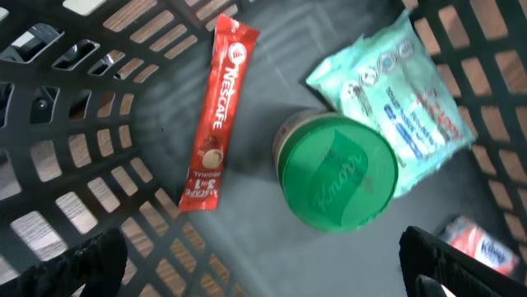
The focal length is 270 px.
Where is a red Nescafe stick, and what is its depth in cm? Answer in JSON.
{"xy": [216, 116], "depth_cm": 20.6}
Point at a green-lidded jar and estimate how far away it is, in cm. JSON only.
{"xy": [337, 174], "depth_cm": 13.4}
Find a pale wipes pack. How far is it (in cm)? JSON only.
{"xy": [403, 99], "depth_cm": 19.8}
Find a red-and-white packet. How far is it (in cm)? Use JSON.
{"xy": [482, 242], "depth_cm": 22.5}
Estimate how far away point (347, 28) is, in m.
0.21
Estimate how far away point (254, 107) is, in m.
0.22
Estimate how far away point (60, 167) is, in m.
0.14
